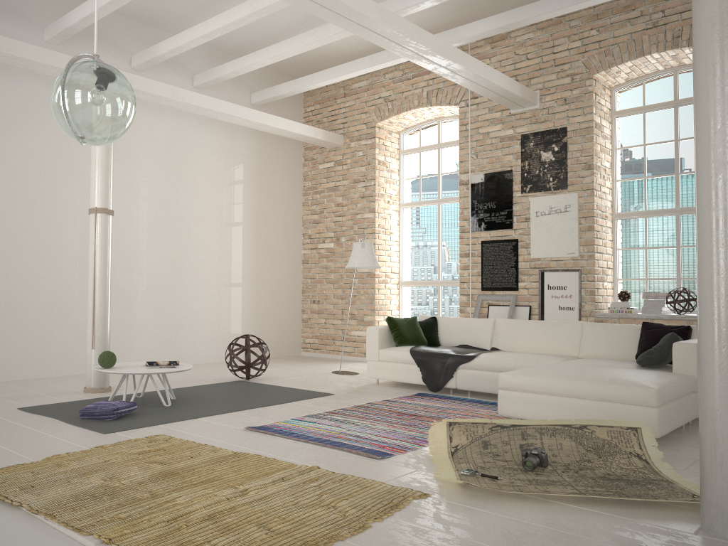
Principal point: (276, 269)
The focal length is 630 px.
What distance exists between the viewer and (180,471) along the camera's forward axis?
363 centimetres

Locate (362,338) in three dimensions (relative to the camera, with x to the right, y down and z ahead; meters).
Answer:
(1.35, 1.09, 10.01)

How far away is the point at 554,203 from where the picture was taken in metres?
7.93

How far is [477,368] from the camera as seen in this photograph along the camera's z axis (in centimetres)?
636

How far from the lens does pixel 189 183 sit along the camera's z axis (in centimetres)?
930

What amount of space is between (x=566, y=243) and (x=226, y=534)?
654 centimetres

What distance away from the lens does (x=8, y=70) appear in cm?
745

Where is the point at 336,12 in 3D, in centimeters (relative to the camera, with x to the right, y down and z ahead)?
(52, -225, 553)

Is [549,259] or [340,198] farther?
[340,198]

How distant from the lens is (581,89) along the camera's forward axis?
25.5ft

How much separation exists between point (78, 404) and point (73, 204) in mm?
3129

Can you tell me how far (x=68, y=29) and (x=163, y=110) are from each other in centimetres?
188

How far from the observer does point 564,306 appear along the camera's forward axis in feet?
25.7

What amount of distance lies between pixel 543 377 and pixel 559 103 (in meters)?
4.53

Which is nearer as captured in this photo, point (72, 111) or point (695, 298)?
point (72, 111)

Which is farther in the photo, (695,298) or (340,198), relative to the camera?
(340,198)

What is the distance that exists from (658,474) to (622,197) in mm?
5336

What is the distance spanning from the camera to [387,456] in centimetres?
403

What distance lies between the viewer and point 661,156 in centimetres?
776

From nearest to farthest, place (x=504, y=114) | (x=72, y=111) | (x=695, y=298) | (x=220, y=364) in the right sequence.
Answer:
1. (x=72, y=111)
2. (x=695, y=298)
3. (x=504, y=114)
4. (x=220, y=364)

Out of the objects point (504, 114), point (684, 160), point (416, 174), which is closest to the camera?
point (684, 160)

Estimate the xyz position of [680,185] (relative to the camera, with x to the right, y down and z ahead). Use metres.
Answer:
(4.84, -1.01, 7.60)

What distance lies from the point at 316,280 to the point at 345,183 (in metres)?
1.70
